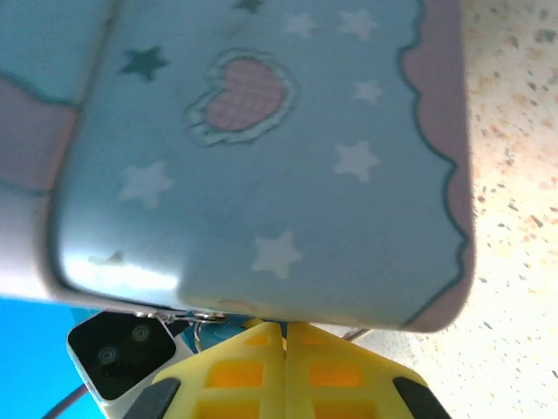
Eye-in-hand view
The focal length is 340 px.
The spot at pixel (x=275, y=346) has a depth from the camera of 76 mm.
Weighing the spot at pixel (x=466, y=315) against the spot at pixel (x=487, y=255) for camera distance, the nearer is the spot at pixel (x=487, y=255).
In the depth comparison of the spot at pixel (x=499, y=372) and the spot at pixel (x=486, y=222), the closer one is the spot at pixel (x=486, y=222).
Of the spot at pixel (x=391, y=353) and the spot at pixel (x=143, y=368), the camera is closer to the spot at pixel (x=143, y=368).
